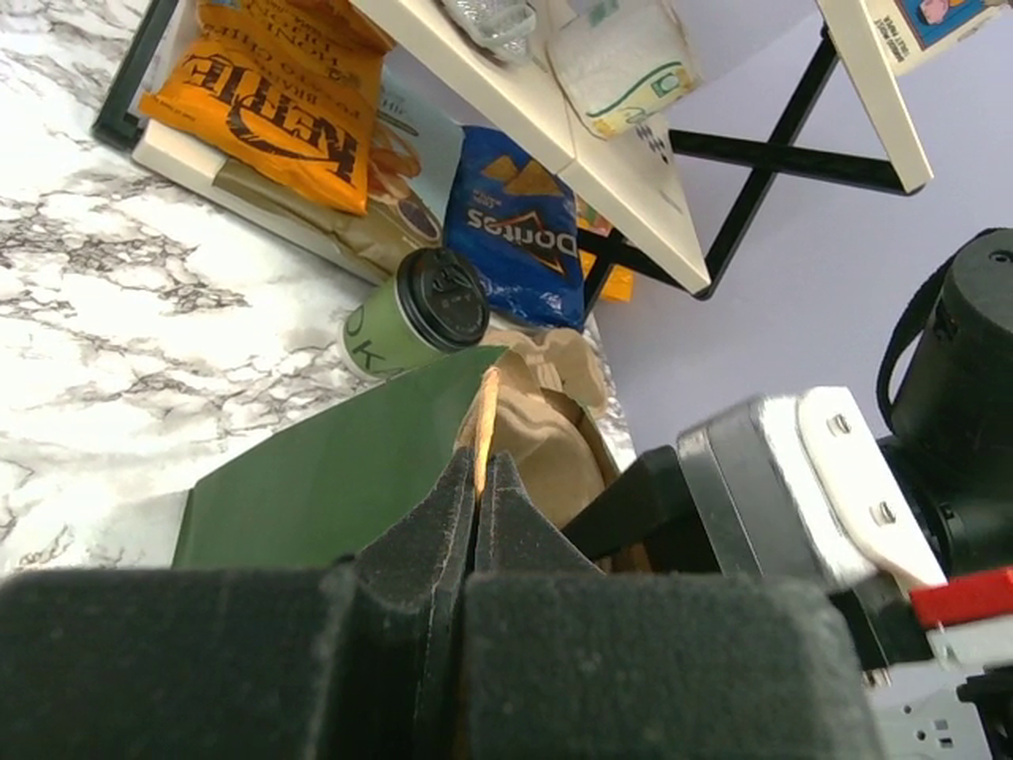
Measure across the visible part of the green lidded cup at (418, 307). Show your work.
Physical size ≈ 12.7 cm
Edge pixels: (340, 338), (481, 283)
Apparent size = √((481 − 340)² + (338 − 283)²) = 151 px
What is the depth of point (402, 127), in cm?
60.8
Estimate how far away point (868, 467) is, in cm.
12.7
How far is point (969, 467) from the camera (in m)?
0.18
